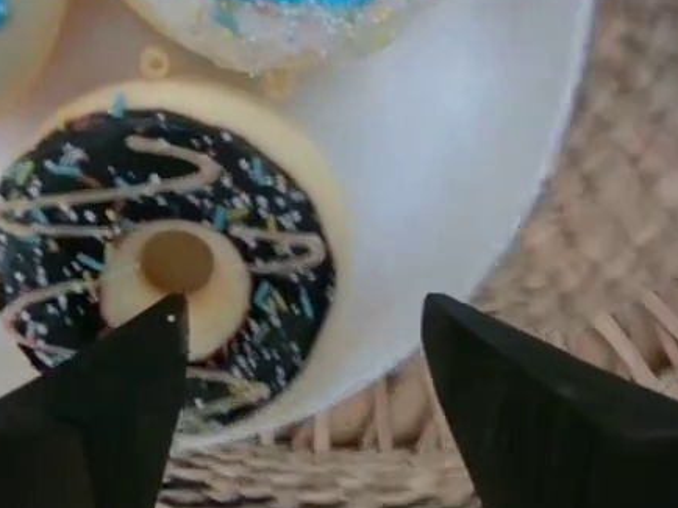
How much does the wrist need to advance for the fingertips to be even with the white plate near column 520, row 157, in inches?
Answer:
1.0 inches.
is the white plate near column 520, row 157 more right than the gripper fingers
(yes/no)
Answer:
Yes.
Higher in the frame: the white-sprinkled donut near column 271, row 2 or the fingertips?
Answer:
The white-sprinkled donut near column 271, row 2.
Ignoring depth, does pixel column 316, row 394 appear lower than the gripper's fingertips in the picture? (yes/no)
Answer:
Yes.
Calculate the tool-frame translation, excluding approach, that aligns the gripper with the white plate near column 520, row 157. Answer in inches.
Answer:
1.9 inches right, 1.2 inches up.
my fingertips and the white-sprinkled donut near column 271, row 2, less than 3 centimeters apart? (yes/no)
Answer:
No.
